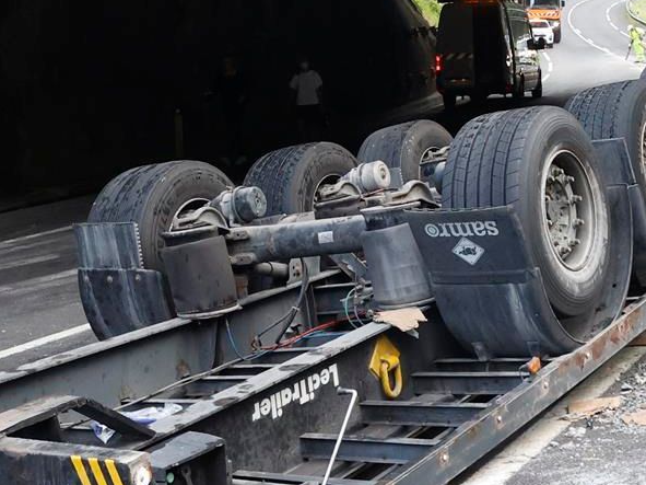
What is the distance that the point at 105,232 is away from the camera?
22.2ft

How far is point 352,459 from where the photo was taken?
5.43 meters

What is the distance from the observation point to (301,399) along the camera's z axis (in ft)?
17.6

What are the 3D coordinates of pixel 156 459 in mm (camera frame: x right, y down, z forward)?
(-477, 632, 4375)

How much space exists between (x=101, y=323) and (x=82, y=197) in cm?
1249

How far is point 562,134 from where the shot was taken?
6561 mm

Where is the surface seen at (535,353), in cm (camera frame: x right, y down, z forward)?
(94, 49, 630)

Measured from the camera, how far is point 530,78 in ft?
110

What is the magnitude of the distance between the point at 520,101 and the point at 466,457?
2653 cm

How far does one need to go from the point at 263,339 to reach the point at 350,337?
1.08 m

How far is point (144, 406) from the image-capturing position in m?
5.55

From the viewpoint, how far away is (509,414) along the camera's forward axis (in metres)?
5.82

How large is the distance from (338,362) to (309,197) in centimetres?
216

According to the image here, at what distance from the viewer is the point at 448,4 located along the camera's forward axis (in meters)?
30.1

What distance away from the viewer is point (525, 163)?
6212 mm

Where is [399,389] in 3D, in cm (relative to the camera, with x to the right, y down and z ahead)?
(33, 61, 603)
